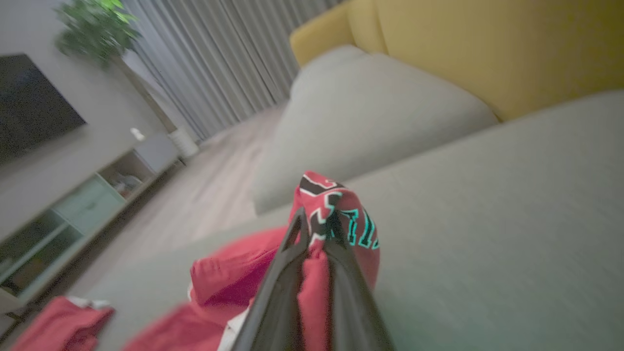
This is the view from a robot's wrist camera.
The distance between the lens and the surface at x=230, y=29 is 300.2 centimetres.
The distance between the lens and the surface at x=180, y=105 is 351.4 centimetres.
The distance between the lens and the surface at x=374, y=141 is 49.1 centimetres.
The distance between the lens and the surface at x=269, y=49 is 312.9 centimetres.
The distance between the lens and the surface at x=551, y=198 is 19.2 centimetres.
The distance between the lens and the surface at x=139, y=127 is 282.2 centimetres.
